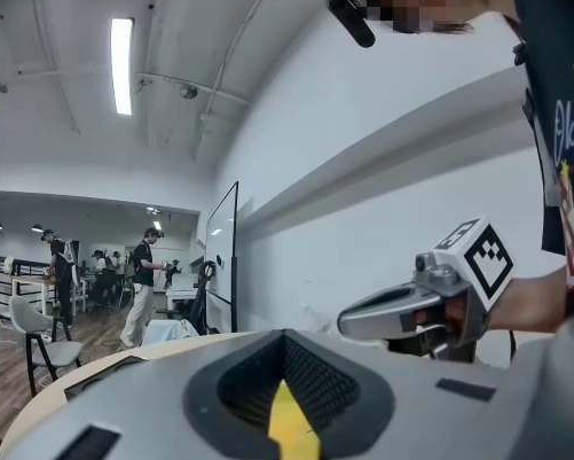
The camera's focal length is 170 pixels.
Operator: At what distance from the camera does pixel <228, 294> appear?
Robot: ~1119 mm
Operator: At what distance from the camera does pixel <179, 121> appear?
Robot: ~2177 mm
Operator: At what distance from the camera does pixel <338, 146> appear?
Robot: ~660 mm
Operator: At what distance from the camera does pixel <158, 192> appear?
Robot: ~2509 mm
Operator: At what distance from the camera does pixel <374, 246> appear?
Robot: ~661 mm
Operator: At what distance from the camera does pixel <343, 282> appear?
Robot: ~752 mm
